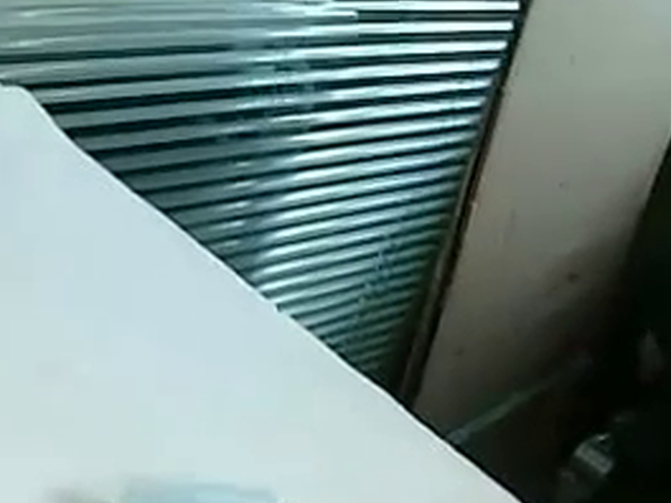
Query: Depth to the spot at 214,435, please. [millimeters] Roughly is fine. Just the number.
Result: 519
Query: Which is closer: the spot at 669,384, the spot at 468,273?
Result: spot at 669,384
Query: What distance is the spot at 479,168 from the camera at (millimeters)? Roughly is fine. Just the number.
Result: 1165
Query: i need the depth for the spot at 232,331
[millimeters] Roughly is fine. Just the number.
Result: 598
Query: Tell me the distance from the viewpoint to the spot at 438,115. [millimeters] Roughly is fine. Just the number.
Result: 1244
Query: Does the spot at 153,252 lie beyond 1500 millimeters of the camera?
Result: No.
